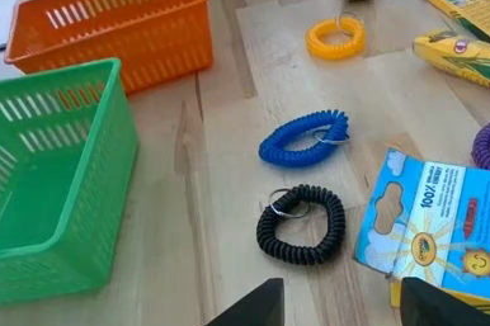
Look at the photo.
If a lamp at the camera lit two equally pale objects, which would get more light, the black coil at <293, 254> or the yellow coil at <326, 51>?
the black coil

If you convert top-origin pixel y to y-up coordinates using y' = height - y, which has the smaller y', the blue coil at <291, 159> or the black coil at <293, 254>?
the black coil

